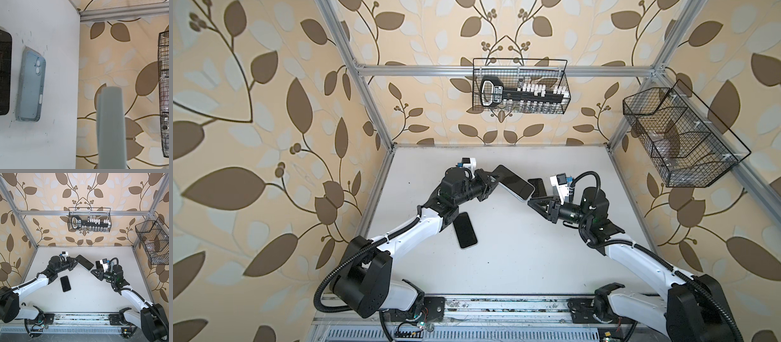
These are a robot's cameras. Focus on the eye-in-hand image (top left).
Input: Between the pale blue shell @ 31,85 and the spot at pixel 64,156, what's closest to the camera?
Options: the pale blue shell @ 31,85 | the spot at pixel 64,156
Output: the pale blue shell @ 31,85
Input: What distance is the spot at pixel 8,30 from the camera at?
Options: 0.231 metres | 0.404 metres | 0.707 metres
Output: 0.404 metres
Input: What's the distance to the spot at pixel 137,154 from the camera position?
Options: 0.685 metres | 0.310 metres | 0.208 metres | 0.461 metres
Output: 0.685 metres
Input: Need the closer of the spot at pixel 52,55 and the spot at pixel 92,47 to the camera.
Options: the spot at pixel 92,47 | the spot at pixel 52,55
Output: the spot at pixel 52,55
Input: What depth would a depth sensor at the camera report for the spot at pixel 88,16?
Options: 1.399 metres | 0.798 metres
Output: 0.798 metres
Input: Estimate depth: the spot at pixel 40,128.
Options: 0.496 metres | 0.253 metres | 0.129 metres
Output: 0.496 metres
